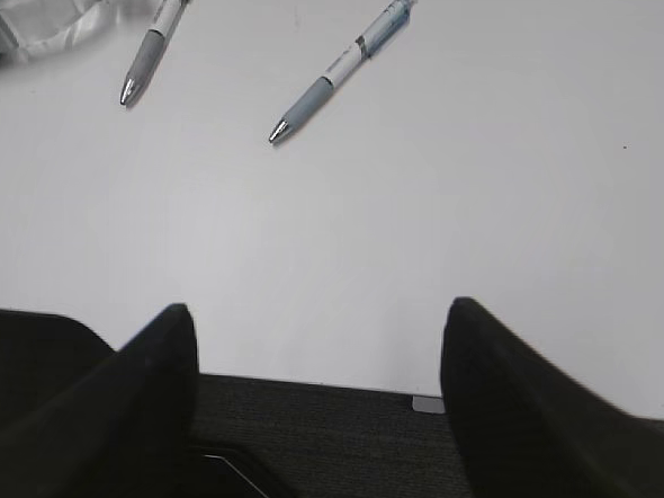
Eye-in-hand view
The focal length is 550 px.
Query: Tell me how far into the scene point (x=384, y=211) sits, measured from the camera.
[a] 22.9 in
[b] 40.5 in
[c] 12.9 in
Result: c
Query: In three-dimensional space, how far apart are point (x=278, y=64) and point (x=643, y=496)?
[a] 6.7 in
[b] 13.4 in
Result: b
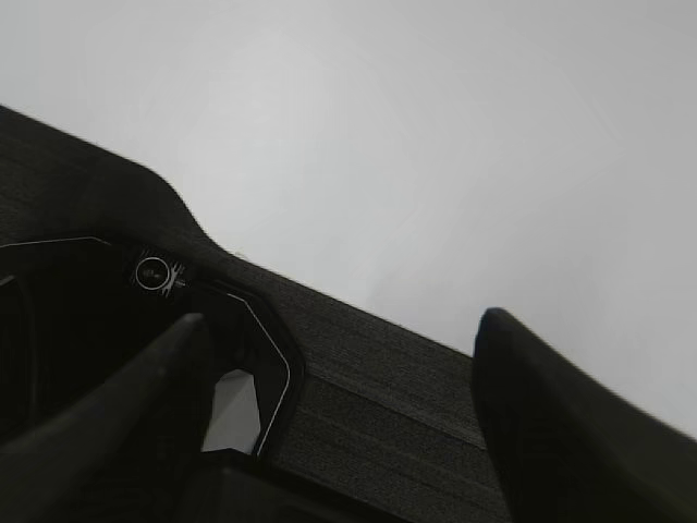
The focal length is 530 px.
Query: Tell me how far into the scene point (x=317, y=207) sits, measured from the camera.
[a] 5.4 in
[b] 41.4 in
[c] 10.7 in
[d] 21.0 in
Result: c
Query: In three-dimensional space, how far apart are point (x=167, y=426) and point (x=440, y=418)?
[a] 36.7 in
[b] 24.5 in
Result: a
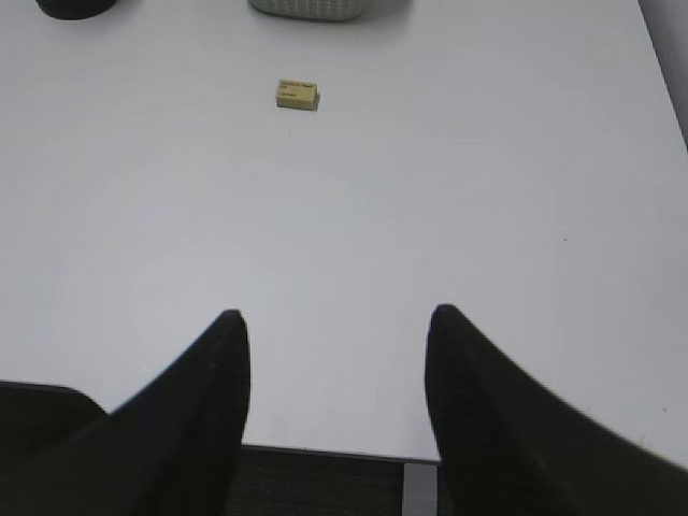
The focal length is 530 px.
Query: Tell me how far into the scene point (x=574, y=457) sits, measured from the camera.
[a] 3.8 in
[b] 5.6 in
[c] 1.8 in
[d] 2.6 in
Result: d
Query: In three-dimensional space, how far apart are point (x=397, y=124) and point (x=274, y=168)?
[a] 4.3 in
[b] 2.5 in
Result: a
